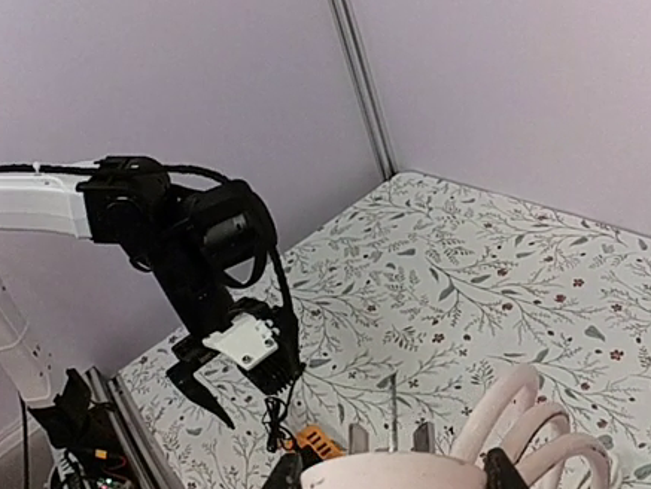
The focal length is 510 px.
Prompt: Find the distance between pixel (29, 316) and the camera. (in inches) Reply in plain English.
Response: The camera sees pixel (29, 316) at a depth of 29.8 inches.

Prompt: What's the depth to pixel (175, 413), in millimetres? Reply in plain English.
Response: Pixel (175, 413) sits 702 millimetres from the camera.

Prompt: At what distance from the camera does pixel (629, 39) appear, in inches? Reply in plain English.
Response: In this image, the depth of pixel (629, 39) is roughly 20.5 inches.

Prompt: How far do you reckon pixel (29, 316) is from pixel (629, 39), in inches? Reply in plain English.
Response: A straight line from pixel (29, 316) to pixel (629, 39) would be 38.9 inches long.

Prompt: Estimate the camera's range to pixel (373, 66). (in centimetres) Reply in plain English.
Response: From the lens, pixel (373, 66) is about 96.6 centimetres away.

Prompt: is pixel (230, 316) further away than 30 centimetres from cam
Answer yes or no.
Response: Yes

